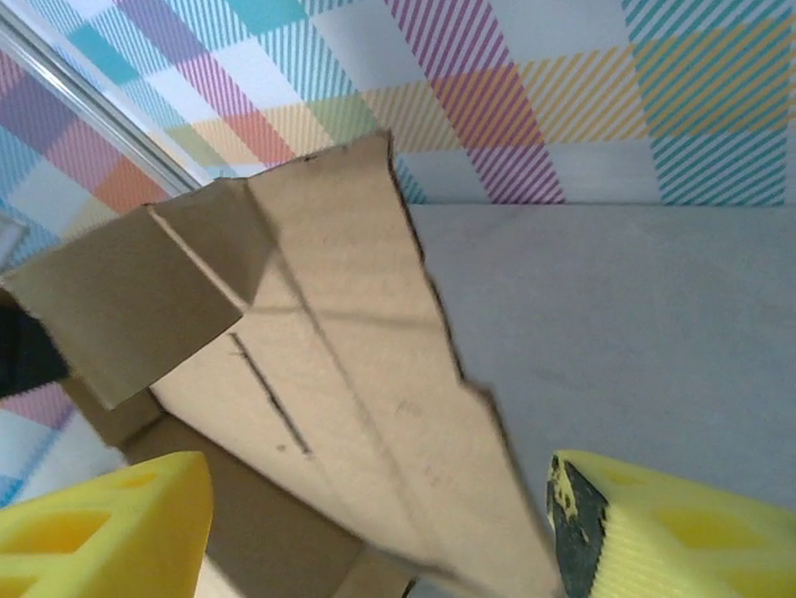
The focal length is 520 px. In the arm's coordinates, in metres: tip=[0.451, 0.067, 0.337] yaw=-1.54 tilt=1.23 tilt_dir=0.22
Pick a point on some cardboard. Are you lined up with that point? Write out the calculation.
Cardboard: pixel (268, 299)
Where the gripper would land if it went straight down: (475, 546)
Gap right in the picture ≈ -0.033 m
Gap up in the picture ≈ 0.056 m
Picture right, in the arm's axes = (cos(yaw), sin(yaw)) = (cos(-1.54), sin(-1.54)) = (0.031, -1.000)
Picture up, in the arm's axes = (-sin(yaw), cos(yaw)) = (1.000, 0.031)
Move = gap right · picture right + gap up · picture up = -0.033 · (0.031, -1.000) + 0.056 · (1.000, 0.031) = (0.055, 0.035) m
New position = tip + move = (0.451, 0.067) + (0.055, 0.035) = (0.506, 0.102) m
Length of the move = √(0.055² + 0.035²) = 0.065 m
Lined up (within 0.02 m)? 0.065 ≥ 0.02, so no
